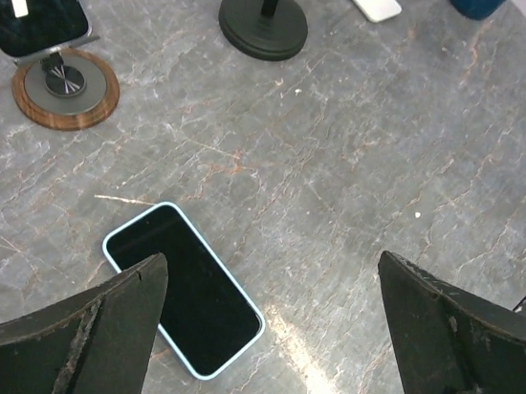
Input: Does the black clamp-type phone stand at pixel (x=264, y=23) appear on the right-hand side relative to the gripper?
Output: No.
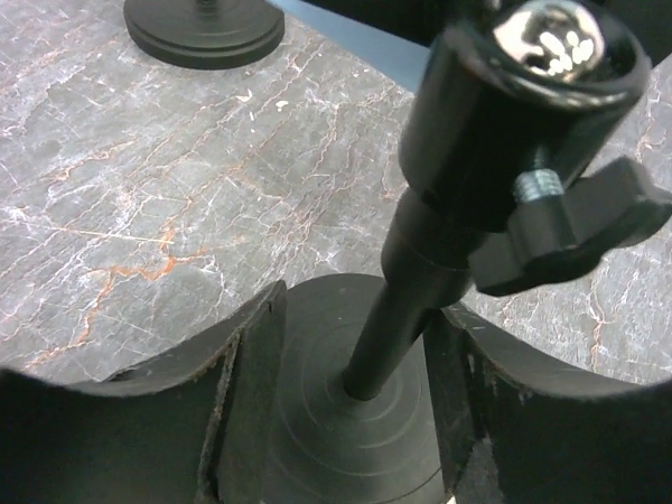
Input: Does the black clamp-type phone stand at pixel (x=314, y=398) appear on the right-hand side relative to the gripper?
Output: No.
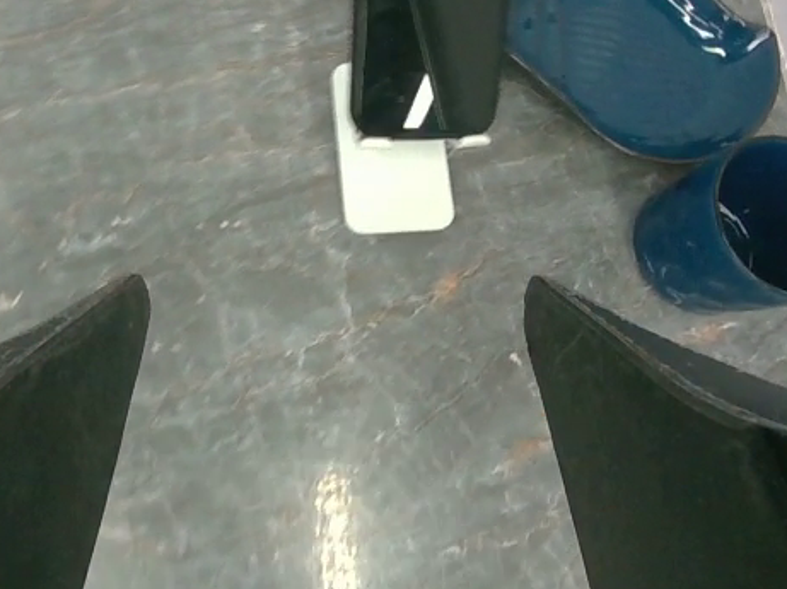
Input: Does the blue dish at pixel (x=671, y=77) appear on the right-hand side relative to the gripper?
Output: Yes.
